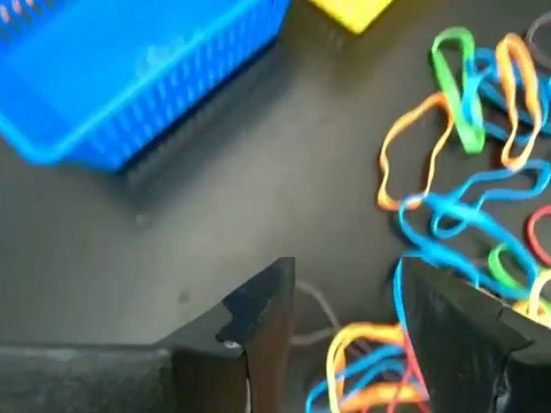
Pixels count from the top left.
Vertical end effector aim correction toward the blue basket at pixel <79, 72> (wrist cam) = up
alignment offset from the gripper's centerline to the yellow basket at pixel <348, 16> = right by 1.5 centimetres; up by 8.8 centimetres
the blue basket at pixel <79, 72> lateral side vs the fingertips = left
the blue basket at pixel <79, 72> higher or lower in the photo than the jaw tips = higher
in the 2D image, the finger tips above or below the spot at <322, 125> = below
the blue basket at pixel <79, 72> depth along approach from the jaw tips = 10.7 centimetres
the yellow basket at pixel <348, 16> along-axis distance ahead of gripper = 14.4 centimetres
